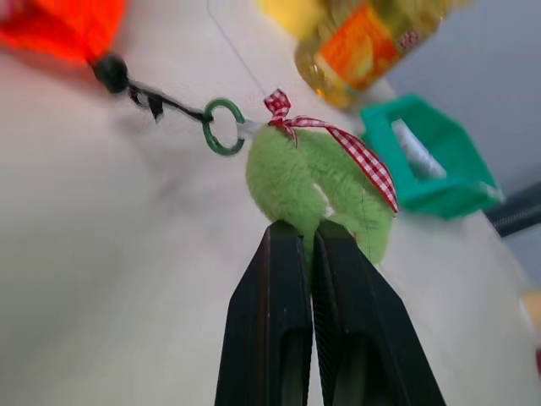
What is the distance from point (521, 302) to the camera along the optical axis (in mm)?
480

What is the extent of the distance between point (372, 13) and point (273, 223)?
329 millimetres

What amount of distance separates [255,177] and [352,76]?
0.33 meters

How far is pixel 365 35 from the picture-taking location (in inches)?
13.69

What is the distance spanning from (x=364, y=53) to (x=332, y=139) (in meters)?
0.29

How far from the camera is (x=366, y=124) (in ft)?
1.20

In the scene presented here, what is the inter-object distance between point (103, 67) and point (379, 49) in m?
0.30

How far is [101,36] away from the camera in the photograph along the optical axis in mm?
201

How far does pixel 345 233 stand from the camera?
8.5cm

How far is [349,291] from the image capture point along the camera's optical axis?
6.6 centimetres

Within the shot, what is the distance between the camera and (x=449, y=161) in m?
0.46

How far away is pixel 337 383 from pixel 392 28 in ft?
1.19

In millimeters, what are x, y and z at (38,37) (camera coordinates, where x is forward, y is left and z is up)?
(174, 120, 87)

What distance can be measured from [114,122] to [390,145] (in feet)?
0.89

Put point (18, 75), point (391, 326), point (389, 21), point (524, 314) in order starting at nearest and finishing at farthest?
point (391, 326), point (18, 75), point (389, 21), point (524, 314)

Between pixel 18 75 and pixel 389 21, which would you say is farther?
pixel 389 21

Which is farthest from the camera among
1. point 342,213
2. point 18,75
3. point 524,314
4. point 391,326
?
point 524,314

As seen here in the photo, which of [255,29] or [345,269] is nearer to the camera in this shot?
[345,269]

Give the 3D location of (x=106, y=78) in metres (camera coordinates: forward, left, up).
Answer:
(0.166, 0.080, 0.062)

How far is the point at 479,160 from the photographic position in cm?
42.8

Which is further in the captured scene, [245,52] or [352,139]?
[245,52]

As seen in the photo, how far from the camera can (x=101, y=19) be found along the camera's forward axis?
20.5 centimetres

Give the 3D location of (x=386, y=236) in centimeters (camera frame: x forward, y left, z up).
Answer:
(11.5, -4.1, -1.1)
